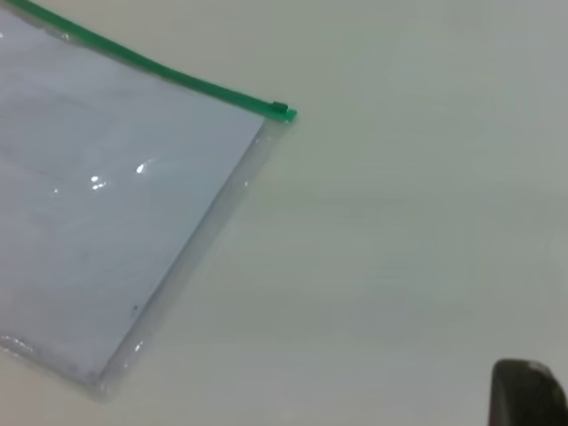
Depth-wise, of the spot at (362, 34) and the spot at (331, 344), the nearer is the spot at (331, 344).
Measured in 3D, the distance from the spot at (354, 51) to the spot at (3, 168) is 0.26 m.
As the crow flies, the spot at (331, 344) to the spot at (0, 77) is 0.31 m.
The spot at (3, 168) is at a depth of 0.56 m.
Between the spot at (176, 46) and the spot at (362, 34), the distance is 0.14 m.
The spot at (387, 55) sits 0.59 m from the camera.
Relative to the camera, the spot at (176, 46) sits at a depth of 0.60 m.
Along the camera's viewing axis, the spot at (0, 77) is 0.59 m out.
